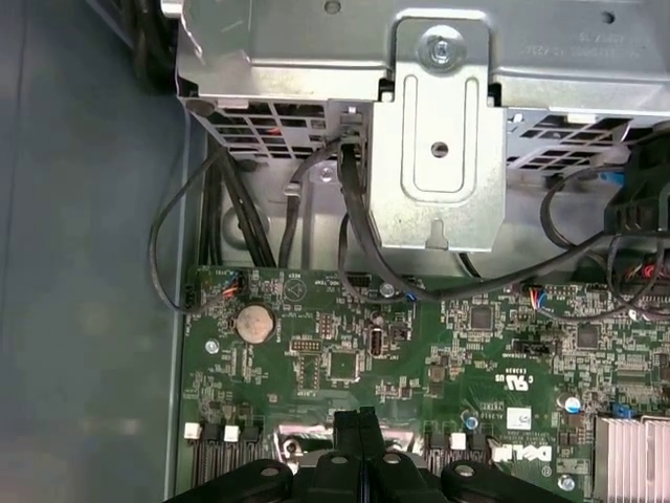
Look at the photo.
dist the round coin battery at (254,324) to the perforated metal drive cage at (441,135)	5.3 in
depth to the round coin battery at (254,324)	8.7 in
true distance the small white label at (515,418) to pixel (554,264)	3.4 in
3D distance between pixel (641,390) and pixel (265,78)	9.7 in
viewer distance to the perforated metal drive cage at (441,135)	5.8 in
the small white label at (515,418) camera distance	8.8 in
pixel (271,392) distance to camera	8.9 in
